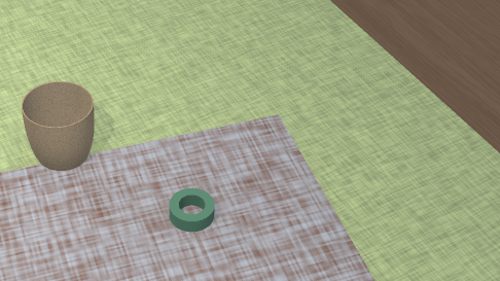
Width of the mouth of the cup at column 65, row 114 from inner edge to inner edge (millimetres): 84
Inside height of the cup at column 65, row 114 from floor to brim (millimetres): 79
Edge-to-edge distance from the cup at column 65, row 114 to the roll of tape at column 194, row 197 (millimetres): 130
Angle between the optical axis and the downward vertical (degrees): 47
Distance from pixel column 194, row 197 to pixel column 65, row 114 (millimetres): 214
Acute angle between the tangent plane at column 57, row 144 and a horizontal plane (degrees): 87
